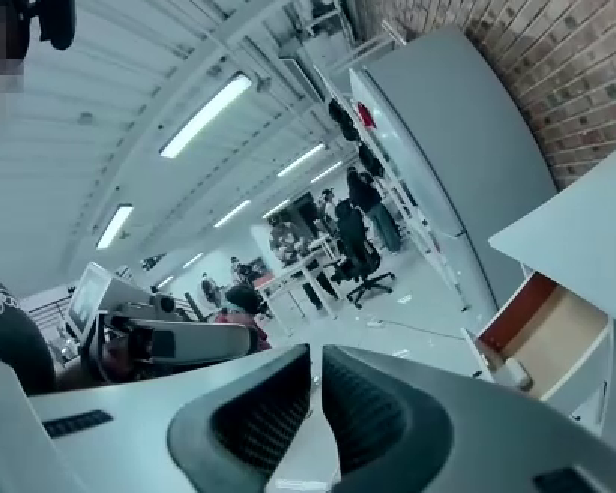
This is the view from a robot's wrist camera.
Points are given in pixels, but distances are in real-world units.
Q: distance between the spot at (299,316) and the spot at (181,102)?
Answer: about 3.25 m
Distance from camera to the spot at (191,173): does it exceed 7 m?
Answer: nope
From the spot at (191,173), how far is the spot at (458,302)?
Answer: about 4.02 m
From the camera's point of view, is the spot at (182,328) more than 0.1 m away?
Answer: yep
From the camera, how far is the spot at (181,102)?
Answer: about 2.01 m
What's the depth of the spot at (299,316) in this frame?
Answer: about 3.44 m
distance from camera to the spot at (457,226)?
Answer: about 0.86 m
